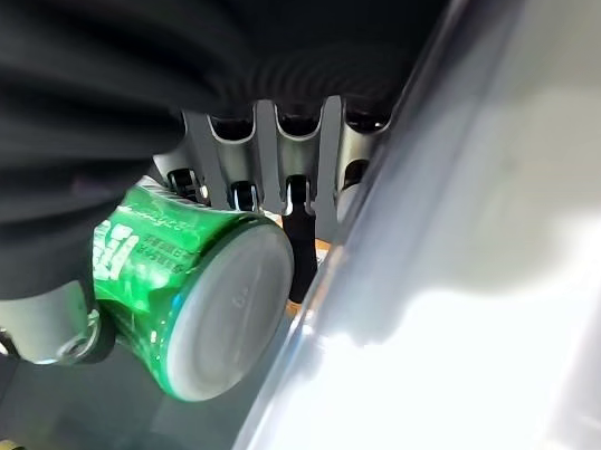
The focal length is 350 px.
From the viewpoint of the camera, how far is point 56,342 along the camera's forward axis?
80 mm

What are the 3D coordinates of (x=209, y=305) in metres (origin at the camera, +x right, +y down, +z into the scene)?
(-0.023, 0.020, 0.086)

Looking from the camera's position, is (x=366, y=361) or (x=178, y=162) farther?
(x=178, y=162)

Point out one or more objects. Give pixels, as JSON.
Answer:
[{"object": "bottle", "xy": [193, 287]}]

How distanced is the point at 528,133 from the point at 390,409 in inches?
3.11

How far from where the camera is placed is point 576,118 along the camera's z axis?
9.0 centimetres

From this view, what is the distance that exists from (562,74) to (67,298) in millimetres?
130

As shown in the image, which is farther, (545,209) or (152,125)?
(545,209)

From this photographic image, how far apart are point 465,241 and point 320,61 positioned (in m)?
0.056

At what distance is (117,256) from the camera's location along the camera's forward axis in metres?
0.089

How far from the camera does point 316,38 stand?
0.065m

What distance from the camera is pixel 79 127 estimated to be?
5.5 centimetres

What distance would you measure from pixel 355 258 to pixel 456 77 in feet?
0.186

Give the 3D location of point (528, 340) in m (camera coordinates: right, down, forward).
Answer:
(0.052, 0.026, 0.081)

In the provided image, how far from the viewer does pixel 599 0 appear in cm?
8.9

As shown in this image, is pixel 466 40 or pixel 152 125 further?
pixel 466 40

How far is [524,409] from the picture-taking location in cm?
8.2

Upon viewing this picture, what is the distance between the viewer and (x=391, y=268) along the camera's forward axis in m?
0.094
